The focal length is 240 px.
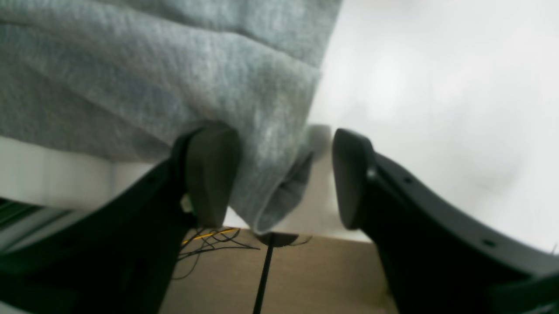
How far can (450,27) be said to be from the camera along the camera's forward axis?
3.90 inches

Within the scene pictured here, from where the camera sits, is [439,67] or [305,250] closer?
[439,67]

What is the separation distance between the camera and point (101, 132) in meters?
0.12

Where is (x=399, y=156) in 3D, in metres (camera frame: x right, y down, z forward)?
(0.060, -0.001, 0.119)

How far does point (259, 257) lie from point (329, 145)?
3.392 feet

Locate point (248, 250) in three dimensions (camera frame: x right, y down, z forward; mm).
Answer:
(-138, 407, 1040)

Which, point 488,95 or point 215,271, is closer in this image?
point 488,95

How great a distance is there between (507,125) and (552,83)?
0.02 meters

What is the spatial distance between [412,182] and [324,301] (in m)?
1.21

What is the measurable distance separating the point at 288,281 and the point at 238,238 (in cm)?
30.2

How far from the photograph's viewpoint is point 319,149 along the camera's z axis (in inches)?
4.67

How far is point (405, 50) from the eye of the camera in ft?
0.34

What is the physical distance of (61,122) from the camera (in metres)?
0.13

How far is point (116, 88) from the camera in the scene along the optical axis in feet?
0.35

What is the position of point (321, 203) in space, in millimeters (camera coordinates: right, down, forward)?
(23, 25, 131)

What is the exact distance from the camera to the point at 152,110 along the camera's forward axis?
0.352 feet

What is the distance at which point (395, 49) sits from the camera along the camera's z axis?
0.339 ft

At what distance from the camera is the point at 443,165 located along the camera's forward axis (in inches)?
4.67

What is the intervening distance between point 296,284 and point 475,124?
1126 millimetres

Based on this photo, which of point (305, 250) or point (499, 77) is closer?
point (499, 77)

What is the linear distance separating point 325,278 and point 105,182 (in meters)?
1.08
